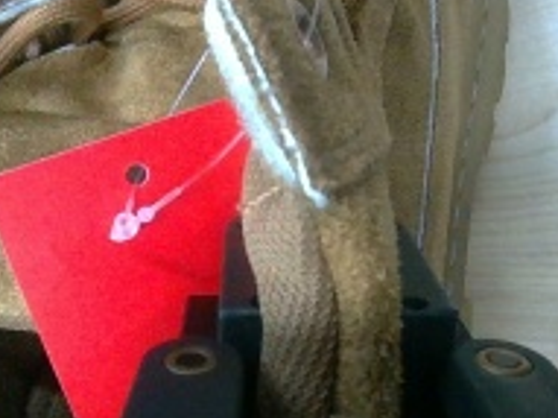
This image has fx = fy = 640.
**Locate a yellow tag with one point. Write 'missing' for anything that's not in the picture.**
missing

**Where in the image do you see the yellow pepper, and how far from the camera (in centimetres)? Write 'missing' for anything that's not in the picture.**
missing

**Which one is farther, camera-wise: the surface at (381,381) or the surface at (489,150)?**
The surface at (489,150)

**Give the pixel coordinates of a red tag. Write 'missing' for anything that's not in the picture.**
(118,247)

